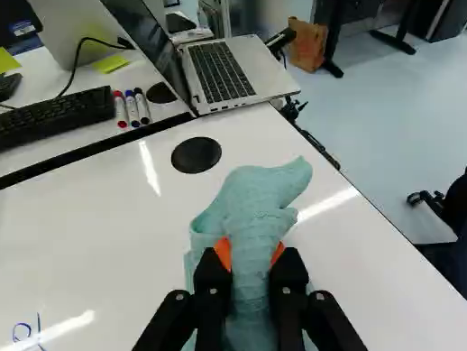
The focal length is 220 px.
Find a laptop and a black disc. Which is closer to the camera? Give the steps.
Laptop: pixel (233, 72), depth ≈ 49.3 cm
Black disc: pixel (198, 153), depth ≈ 38.1 cm
Comparison: 38.1 < 49.3
Closer to the camera: black disc
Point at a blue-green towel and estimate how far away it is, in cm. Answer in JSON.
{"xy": [249, 212], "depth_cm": 14.4}
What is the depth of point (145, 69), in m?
0.55
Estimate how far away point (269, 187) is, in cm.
15.6
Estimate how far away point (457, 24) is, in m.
2.16
